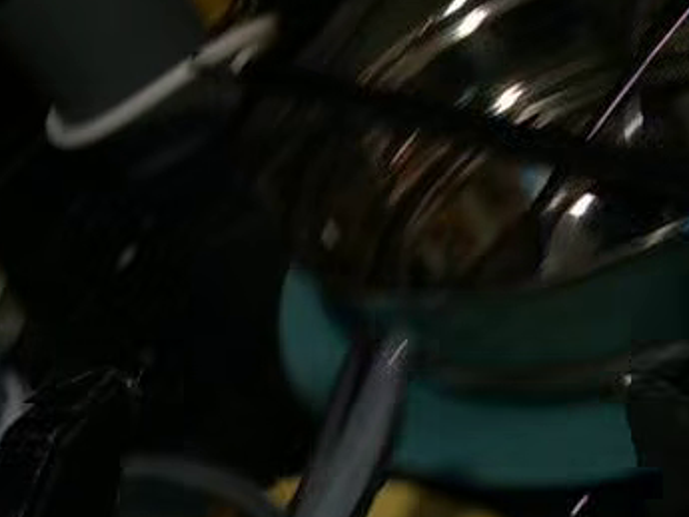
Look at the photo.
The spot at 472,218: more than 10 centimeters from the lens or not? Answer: Yes
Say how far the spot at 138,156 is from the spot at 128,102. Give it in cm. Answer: 2.8 centimeters
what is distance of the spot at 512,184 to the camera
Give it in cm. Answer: 24.7 centimeters
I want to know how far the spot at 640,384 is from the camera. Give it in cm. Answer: 10.6 centimeters
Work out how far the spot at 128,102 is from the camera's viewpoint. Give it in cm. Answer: 41.0 centimeters
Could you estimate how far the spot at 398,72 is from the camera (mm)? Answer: 287 millimeters
